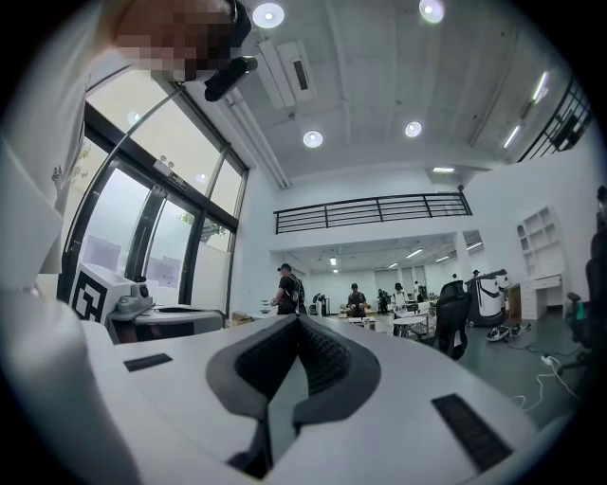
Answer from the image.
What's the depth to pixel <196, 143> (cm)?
Close to 213.8 cm.
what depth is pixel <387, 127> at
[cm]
About 348.8 cm from the camera.
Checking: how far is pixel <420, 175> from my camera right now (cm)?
It's 364.2 cm away.
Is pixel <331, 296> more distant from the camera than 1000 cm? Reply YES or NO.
NO.
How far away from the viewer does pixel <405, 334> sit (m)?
It's about 2.596 m away.
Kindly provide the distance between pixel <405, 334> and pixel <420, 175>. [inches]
It comes to 188.8 in.
